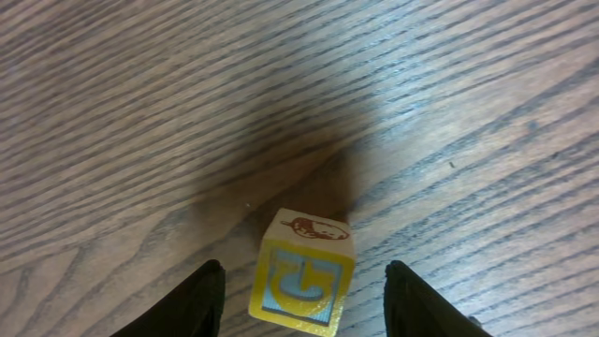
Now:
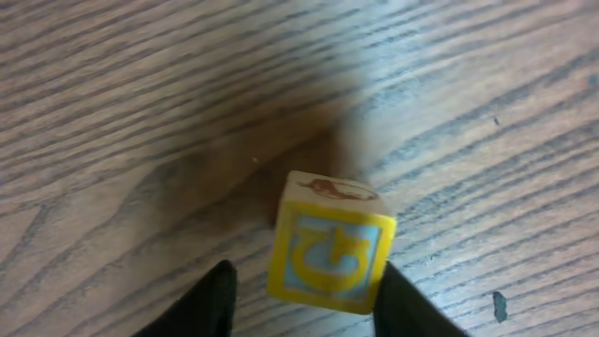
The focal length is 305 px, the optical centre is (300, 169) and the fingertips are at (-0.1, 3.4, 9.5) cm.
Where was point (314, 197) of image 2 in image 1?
[291, 235]
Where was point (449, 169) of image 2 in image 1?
[415, 207]
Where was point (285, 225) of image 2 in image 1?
[264, 258]
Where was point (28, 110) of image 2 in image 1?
[71, 172]
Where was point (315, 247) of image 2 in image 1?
[289, 278]
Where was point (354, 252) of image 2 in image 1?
[320, 283]
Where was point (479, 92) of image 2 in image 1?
[433, 140]
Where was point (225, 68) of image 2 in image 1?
[219, 132]
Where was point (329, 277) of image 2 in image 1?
[300, 303]
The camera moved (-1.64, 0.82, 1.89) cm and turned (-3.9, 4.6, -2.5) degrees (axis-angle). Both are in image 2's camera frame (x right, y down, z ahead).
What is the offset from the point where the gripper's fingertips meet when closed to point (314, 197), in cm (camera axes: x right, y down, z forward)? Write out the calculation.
In image 1: (291, 235)
Lens distortion: small
With the camera's turn undone = (291, 235) rotated by (3.9, -4.6, 2.5) degrees = (264, 213)
Parallax in x = 264 - 314 = -50 px
Pixels from centre = 264 - 300 = -36 px
Depth = (focal length · move right - pixels from centre · move ahead) / parallax = (305 · (-1.64) - (-36) · 1.89) / (-50) = (-500.2 - (-68.04)) / (-50) = -432.16 / (-50) = 8.6 cm
Right of the camera = (x - centre x) · depth / focal length = (314 - 300) · 8.6 / 305 = 0.4 cm
Down from the camera = (y - centre y) · depth / focal length = (197 - 169) · 8.6 / 305 = 0.8 cm
Offset = (right, down, depth) - fingertips = (0.4, 0.8, 8.6) - (-0.1, 3.4, 9.5) = (0.5, -2.6, -0.9) cm
Is that point where the fingertips would close? no
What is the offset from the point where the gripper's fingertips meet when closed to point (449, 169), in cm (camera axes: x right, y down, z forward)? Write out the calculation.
In image 1: (415, 207)
Lens distortion: small
With the camera's turn undone = (415, 207) rotated by (3.9, -4.6, 2.5) degrees = (386, 190)
Parallax in x = 386 - 449 = -63 px
Pixels from centre = 386 - 300 = 86 px
Depth = (focal length · move right - pixels from centre · move ahead) / parallax = (305 · (-1.64) - 86 · 1.89) / (-63) = (-500.2 - 162.54) / (-63) = -662.74 / (-63) = 10.5 cm
Right of the camera = (x - centre x) · depth / focal length = (449 - 300) · 10.5 / 305 = 5.1 cm
Down from the camera = (y - centre y) · depth / focal length = (169 - 169) · 10.5 / 305 = 0.0 cm
Offset = (right, down, depth) - fingertips = (5.1, 0.0, 10.5) - (-0.1, 3.4, 9.5) = (5.2, -3.4, 1.0) cm
Is that point where the fingertips would close? no
